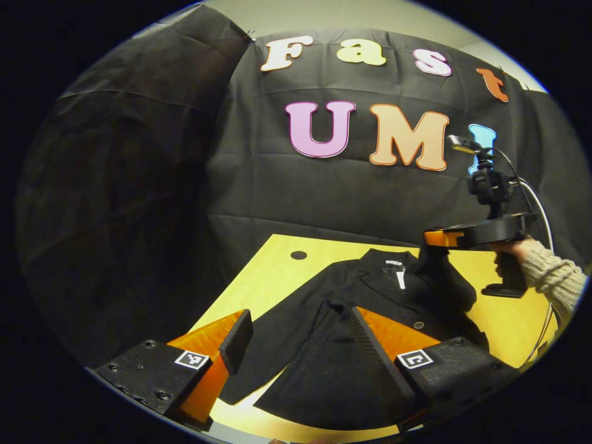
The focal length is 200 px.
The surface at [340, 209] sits 81.7 cm from the camera.
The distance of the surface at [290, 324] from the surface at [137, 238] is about 52.1 cm.
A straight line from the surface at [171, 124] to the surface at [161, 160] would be 15.9 cm long.
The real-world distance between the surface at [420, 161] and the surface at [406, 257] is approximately 44.4 cm.
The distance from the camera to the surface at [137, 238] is 45.3 cm.
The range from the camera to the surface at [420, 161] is 63.0 cm.
